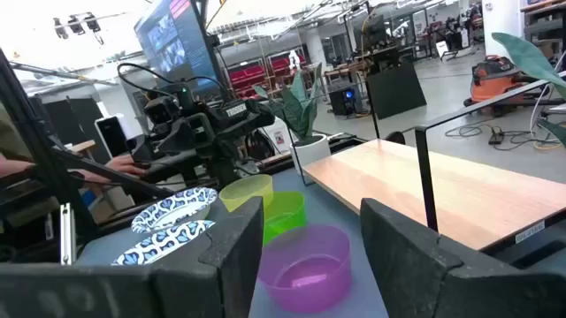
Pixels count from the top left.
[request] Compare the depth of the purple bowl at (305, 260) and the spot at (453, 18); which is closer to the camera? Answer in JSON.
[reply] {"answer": "purple bowl at (305, 260)"}
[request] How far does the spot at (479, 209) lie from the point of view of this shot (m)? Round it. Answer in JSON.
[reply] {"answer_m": 0.31}
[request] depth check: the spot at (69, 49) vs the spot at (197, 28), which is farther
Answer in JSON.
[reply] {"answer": "spot at (69, 49)"}
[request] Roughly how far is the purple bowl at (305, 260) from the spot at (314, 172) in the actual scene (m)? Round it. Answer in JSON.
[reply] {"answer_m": 0.20}
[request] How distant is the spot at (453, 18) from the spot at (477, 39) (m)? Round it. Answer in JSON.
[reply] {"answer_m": 0.48}
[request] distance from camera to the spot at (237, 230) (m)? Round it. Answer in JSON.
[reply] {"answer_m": 0.08}
